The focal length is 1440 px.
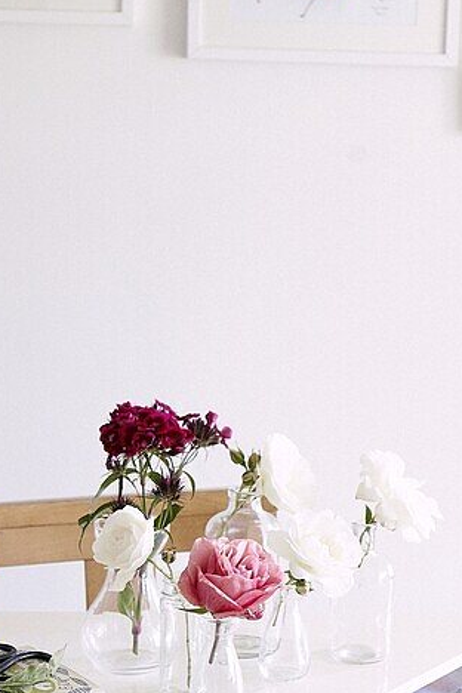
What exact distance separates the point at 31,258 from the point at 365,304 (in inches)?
24.8

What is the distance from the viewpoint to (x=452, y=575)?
2773 millimetres

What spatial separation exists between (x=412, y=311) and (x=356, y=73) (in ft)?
1.50

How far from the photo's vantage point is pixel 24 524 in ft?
6.24

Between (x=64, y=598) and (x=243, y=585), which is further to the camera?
(x=64, y=598)

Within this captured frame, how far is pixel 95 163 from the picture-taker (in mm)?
2647

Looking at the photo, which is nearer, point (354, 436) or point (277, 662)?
point (277, 662)

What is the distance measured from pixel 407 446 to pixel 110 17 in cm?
97

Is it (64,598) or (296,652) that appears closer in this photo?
(296,652)

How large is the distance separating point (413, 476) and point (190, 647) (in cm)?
142

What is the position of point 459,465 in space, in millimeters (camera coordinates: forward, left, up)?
(2765, -441, -230)

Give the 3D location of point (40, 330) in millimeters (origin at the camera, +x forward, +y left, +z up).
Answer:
(2669, 353, 29)

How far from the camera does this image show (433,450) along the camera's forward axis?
276 cm

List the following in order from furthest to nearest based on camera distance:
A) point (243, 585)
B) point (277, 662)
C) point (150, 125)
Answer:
1. point (150, 125)
2. point (277, 662)
3. point (243, 585)

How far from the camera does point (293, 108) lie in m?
2.66

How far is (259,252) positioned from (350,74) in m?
0.37

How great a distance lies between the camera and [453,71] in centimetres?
268

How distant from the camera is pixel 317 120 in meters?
2.67

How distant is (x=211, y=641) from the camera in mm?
1370

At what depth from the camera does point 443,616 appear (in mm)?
1781

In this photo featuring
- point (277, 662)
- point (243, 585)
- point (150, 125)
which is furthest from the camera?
point (150, 125)

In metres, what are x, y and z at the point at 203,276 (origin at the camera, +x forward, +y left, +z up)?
(2.69, 0.05, 0.13)

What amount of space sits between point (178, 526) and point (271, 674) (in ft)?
1.53
